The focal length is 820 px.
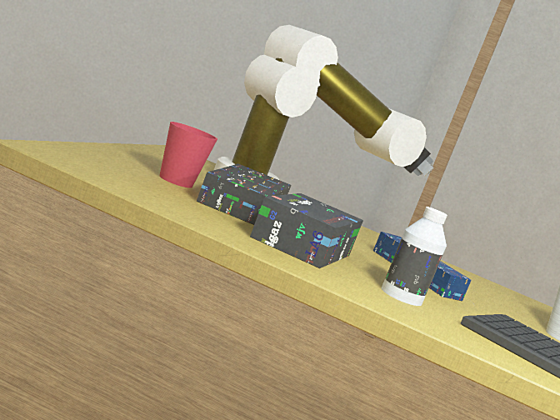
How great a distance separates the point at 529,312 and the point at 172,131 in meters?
0.66

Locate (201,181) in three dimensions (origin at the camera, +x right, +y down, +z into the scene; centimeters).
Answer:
(-13.5, -4.9, 140.3)

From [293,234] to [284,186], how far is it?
0.27 m

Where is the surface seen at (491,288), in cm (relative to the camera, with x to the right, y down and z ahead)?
(37.4, 13.9, 143.1)

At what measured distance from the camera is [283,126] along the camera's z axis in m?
1.49

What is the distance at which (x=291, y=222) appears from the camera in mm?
1103

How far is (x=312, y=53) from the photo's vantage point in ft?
4.72

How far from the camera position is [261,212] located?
111.6 cm

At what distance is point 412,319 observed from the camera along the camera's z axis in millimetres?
1012

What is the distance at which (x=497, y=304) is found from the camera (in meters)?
1.31

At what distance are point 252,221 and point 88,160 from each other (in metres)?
0.26

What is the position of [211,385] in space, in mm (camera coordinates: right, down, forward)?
(-184, 469, 2189)

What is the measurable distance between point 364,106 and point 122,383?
971 mm

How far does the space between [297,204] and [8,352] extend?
1100 mm

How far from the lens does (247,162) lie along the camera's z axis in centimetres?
147.9

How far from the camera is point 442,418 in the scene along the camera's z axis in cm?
258.3

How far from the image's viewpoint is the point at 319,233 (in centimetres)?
109.1
